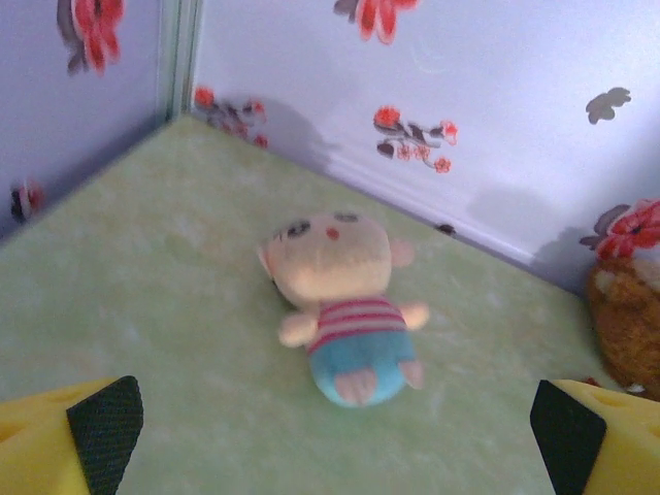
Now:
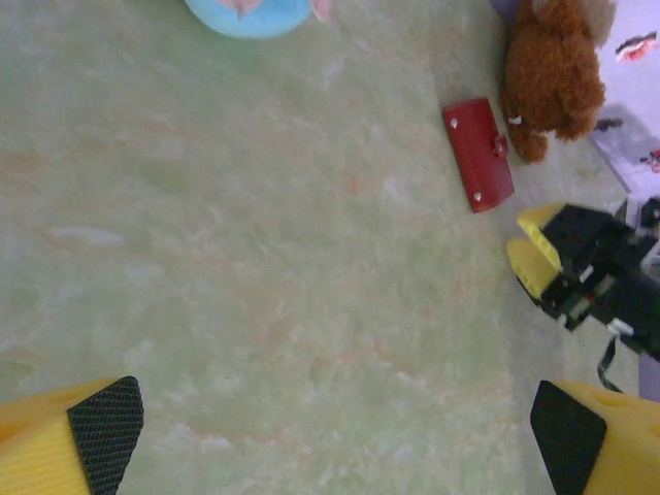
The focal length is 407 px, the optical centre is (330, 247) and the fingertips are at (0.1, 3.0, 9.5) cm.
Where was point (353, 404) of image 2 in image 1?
out of view
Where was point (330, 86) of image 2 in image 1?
[438, 414]
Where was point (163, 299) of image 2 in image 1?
out of view
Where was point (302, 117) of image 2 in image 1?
[420, 451]
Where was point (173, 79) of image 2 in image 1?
[319, 450]
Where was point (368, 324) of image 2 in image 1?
out of view
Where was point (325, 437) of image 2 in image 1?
out of view
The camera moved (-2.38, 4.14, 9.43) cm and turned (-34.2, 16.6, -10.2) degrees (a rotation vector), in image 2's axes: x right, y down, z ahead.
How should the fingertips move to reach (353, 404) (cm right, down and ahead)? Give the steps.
In image 1: out of view, so can't triangulate
Depth ≈ 27.8 cm
Right of the camera = (x - centre x) · depth / focal length = (353 - 330) · 27.8 / 407 = 1.6 cm
Down from the camera = (y - centre y) · depth / focal length = (404 - 247) · 27.8 / 407 = 10.7 cm
Offset = (right, down, depth) - fingertips = (1.6, 10.7, 27.8) - (0.1, 3.0, 9.5) = (1.5, 7.7, 18.3) cm
If I closed now, would that point be between the fingertips? no
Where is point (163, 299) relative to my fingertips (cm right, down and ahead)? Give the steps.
In image 1: out of view, so can't triangulate
Depth ≈ 20.7 cm
Right of the camera = (x - centre x) · depth / focal length = (163 - 330) · 20.7 / 407 = -8.5 cm
Down from the camera = (y - centre y) · depth / focal length = (299 - 247) · 20.7 / 407 = 2.6 cm
Offset = (right, down, depth) - fingertips = (-8.5, 2.6, 20.7) - (0.1, 3.0, 9.5) = (-8.6, -0.4, 11.2) cm
If I closed now, would that point be between the fingertips? no
